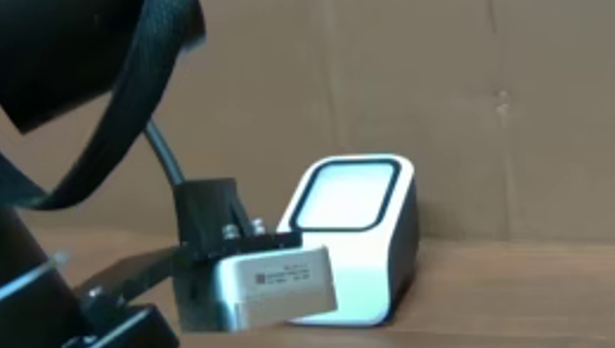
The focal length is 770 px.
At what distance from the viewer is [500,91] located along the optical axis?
605mm

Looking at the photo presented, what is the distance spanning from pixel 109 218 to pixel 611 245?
52.4cm

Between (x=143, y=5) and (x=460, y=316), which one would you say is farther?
(x=460, y=316)

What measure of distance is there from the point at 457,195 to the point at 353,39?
15.6 cm

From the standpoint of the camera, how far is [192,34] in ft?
0.73

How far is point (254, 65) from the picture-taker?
709mm

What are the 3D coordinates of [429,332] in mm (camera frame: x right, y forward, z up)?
(83, 513, -108)

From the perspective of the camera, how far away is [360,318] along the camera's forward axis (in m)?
0.53

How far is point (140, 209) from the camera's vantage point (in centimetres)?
83.3

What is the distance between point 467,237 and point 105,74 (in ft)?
1.59

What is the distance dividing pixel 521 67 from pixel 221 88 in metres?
0.28

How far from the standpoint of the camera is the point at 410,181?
569mm

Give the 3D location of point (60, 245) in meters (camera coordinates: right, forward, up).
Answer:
(-0.242, 0.819, -0.074)

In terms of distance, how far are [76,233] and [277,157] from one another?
25.5 cm

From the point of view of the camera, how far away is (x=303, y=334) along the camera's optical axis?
54.4 centimetres

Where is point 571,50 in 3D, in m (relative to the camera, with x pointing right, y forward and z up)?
(0.199, 0.568, 0.094)

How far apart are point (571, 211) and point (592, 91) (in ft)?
0.33

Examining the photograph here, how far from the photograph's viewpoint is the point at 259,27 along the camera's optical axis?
69.3 cm

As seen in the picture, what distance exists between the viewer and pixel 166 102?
2.532 feet
